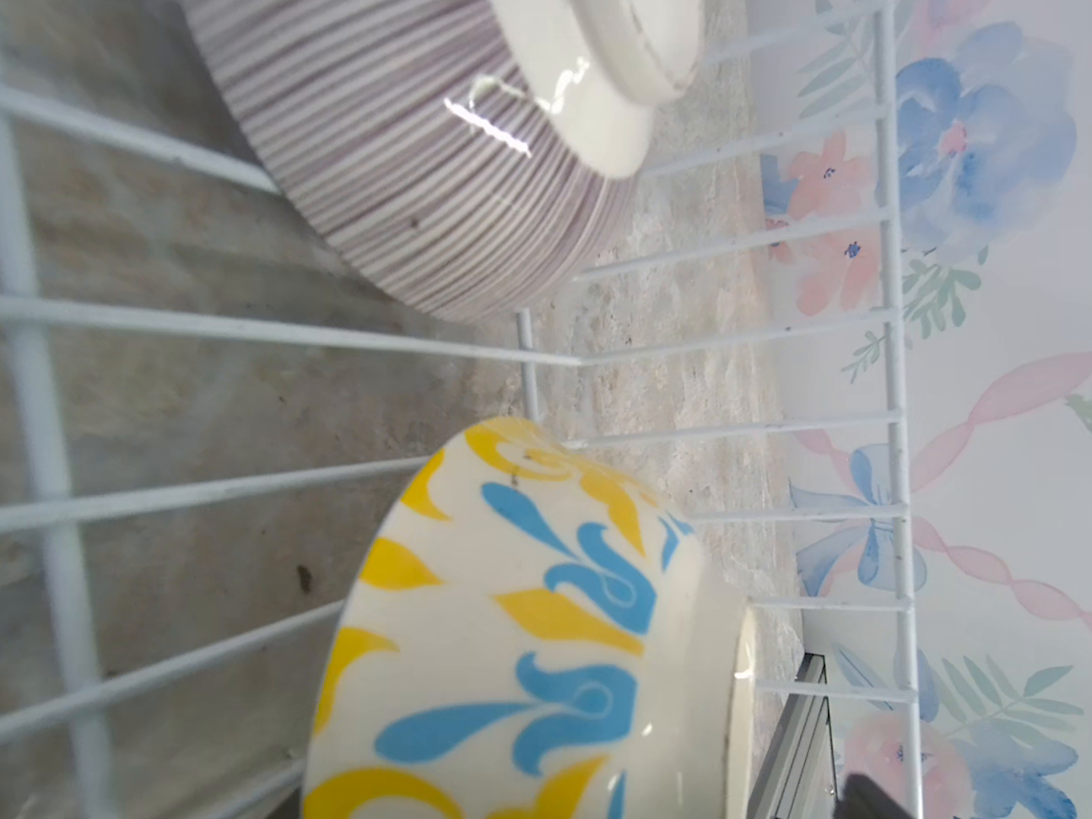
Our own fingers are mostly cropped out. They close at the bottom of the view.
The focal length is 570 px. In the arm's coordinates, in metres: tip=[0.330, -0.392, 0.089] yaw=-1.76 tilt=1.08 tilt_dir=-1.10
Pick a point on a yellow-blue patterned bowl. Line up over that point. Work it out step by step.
Yellow-blue patterned bowl: at (527, 778)
Where the gripper would land: (584, 809)
Gap right in the picture ≈ -0.025 m
Gap up in the picture ≈ 0.015 m
Picture right, in the arm's axes = (cos(yaw), sin(yaw)) = (cos(-1.76), sin(-1.76)) = (-0.188, -0.982)
Picture up, in the arm's axes = (-sin(yaw), cos(yaw)) = (0.982, -0.188)
Move = gap right · picture right + gap up · picture up = -0.025 · (-0.188, -0.982) + 0.015 · (0.982, -0.188) = (0.019, 0.022) m
New position = tip + move = (0.330, -0.392) + (0.019, 0.022) = (0.349, -0.370) m
Distance to move = √(0.019² + 0.022²) = 0.029 m
Already lined up (within 0.02 m)? 0.029 ≥ 0.02, so no
